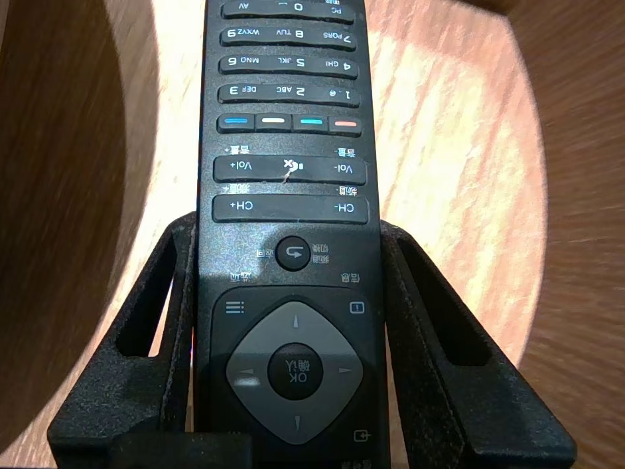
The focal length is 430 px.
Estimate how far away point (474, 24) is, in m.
0.166
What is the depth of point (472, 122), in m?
0.164
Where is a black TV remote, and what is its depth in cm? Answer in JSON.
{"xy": [289, 353], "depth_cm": 8.9}
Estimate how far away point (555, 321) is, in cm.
14.9
